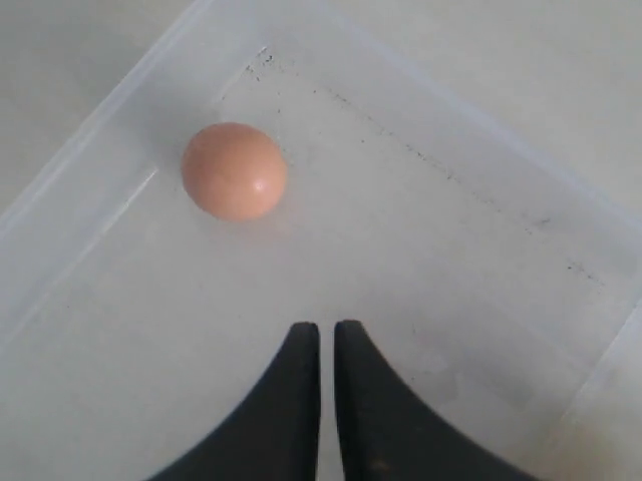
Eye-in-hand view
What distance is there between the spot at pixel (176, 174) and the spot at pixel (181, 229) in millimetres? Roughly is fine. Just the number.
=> 29
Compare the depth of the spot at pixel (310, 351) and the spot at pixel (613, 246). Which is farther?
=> spot at pixel (613, 246)
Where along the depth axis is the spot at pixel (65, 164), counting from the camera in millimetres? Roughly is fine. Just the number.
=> 254
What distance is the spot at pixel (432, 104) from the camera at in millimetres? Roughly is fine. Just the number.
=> 256
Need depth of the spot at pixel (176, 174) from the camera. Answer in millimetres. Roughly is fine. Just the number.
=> 251
